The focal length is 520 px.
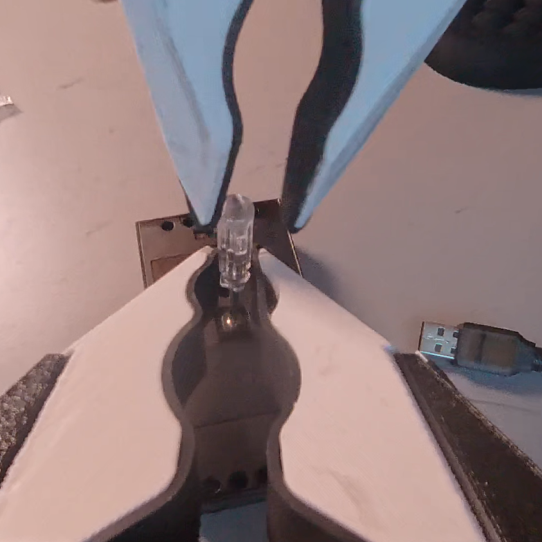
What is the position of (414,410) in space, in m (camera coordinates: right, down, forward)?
(0.023, 0.024, 0.084)

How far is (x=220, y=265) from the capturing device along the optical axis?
0.438 feet

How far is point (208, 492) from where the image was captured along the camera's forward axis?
0.477 ft

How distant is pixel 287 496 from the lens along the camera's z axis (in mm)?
69

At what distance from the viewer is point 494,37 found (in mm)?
267

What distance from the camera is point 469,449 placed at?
7.8 cm

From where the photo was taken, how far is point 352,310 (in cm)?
20.6

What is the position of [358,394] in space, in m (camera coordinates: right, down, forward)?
(0.015, 0.022, 0.088)

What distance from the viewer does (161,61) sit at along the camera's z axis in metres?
0.095

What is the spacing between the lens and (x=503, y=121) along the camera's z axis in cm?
26.4

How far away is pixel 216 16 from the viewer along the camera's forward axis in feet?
0.295
